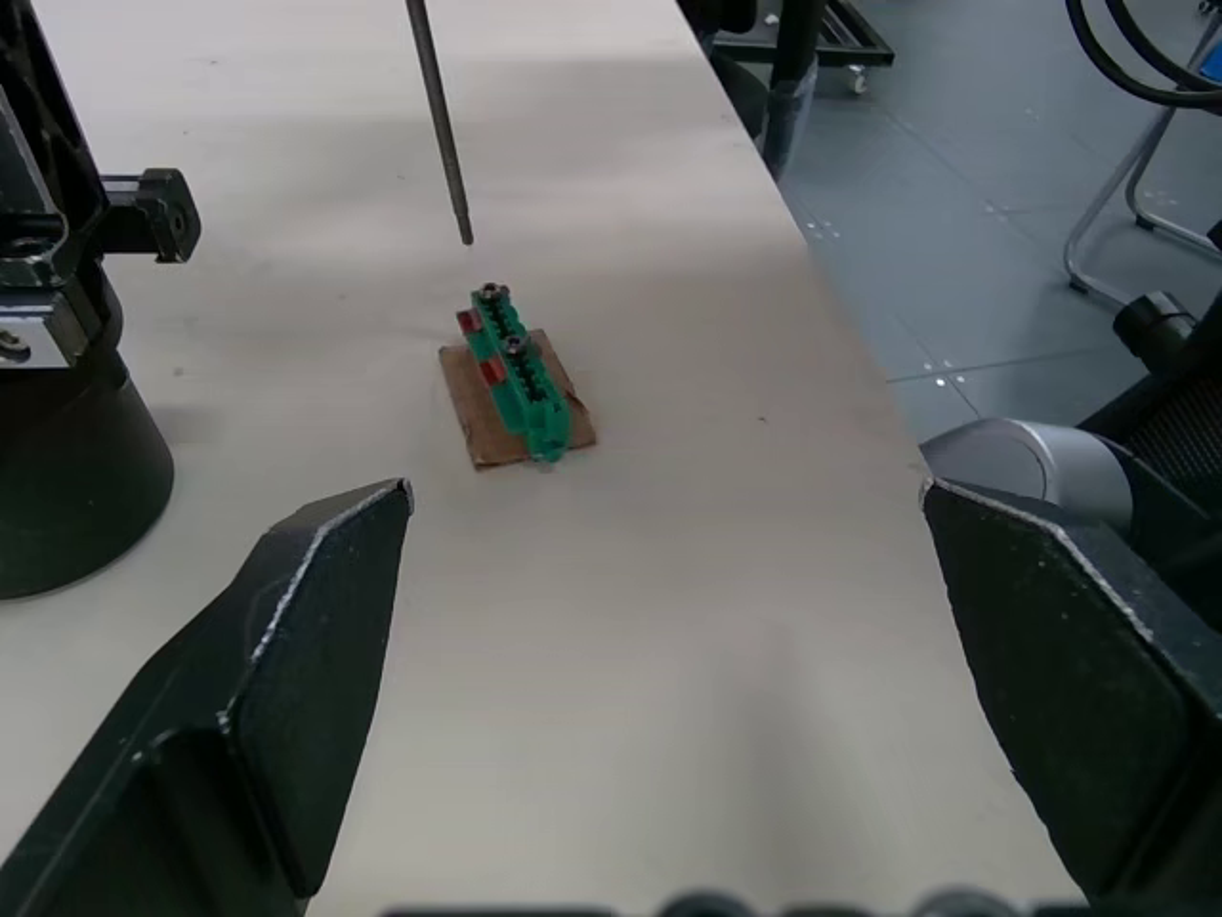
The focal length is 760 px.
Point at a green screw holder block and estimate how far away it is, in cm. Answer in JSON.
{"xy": [531, 409], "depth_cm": 15.9}
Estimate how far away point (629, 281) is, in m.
0.214
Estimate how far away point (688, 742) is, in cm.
12.9
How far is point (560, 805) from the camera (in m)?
0.121
